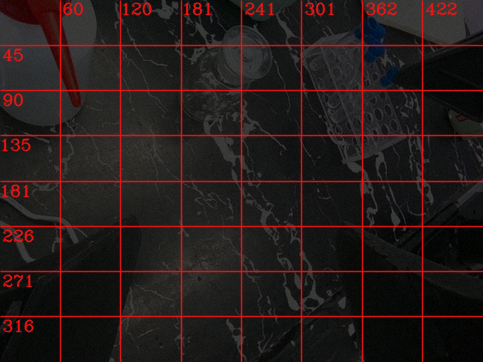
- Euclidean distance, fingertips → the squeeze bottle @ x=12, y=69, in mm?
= 133
